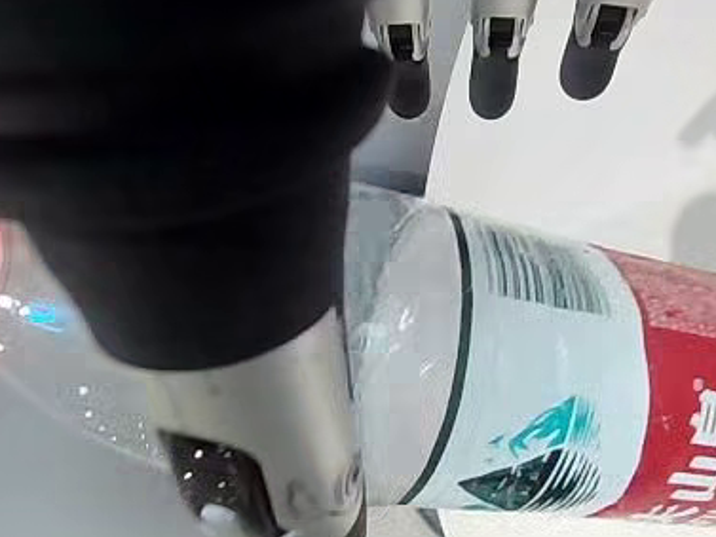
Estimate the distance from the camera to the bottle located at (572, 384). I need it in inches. 4.1 inches
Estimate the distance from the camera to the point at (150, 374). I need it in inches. 2.5 inches
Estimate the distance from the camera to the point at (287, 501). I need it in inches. 3.0 inches
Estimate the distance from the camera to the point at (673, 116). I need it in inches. 8.3 inches
